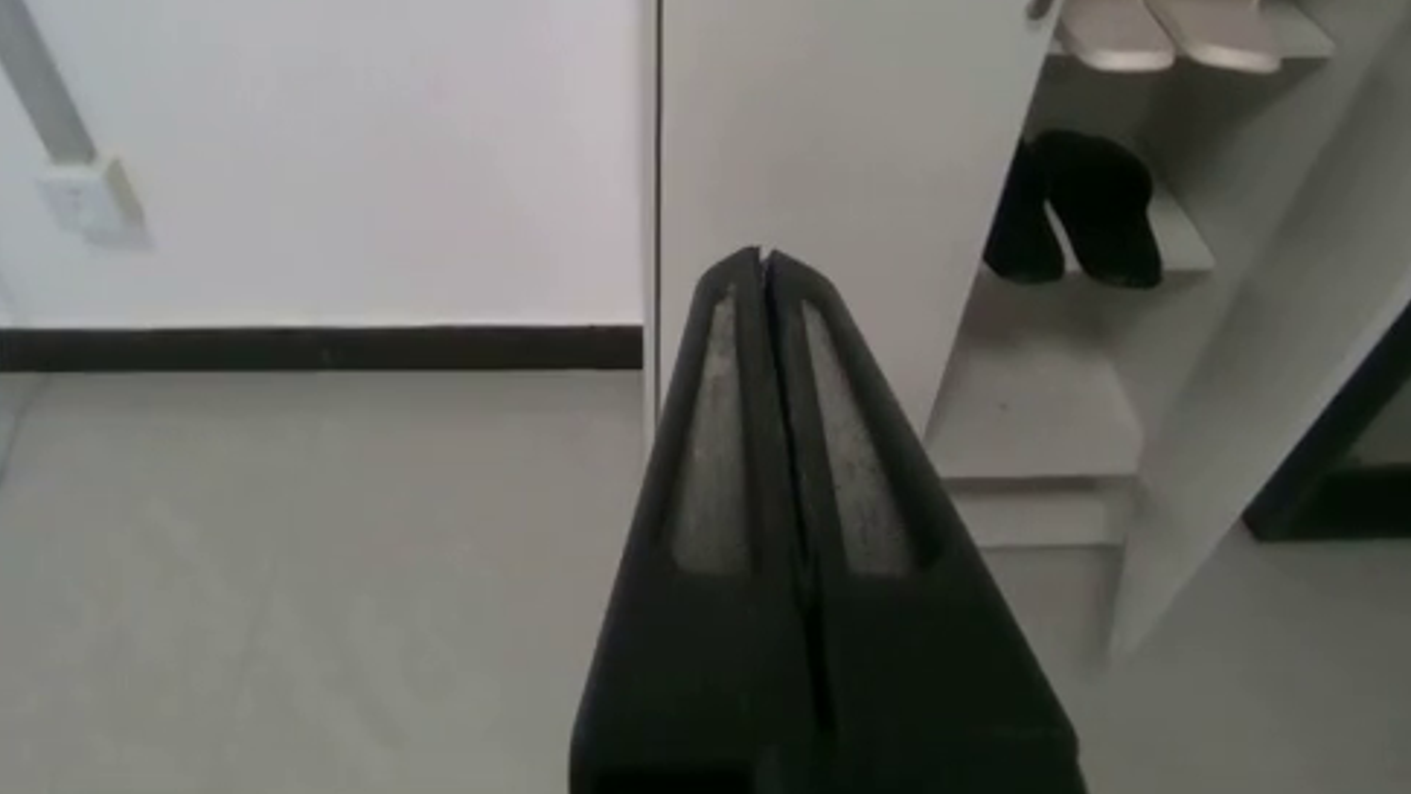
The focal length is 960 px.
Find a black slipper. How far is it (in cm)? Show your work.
Position in the image: (1101, 184)
Endpoints: (1062, 225), (1150, 186)
Apparent span = √((1150 − 1062)² + (225 − 186)²) = 96 px
True span ≈ 10.2 cm
Depth = focal length × true span ÷ apparent span = 960 × 10.2 ÷ 96 = 102.0 cm
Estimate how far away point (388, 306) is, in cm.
123.1
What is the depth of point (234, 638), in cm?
105.0
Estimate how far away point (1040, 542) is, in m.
1.147
